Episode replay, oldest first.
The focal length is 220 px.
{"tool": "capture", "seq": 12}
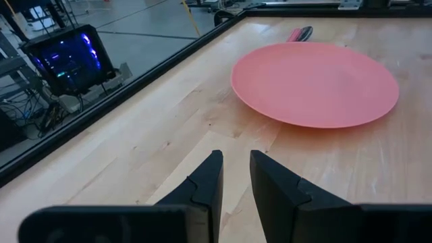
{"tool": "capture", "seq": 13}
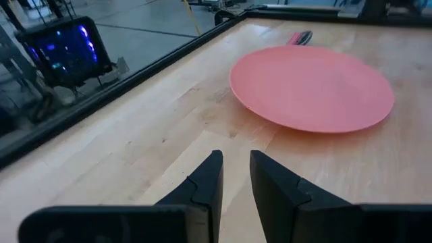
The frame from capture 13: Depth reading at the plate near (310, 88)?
About 38.3 cm.
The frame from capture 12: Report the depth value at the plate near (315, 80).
About 38.8 cm.
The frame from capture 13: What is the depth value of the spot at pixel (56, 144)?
About 33.7 cm.
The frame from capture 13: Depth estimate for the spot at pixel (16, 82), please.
About 226.4 cm.
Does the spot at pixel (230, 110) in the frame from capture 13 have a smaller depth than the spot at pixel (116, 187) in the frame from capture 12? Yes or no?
No.
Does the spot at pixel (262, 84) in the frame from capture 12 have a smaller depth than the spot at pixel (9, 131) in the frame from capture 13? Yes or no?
Yes.
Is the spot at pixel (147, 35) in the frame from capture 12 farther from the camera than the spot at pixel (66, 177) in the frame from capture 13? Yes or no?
Yes.
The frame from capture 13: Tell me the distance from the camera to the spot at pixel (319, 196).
About 6.2 cm.
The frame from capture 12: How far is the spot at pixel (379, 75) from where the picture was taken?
About 34.6 cm.
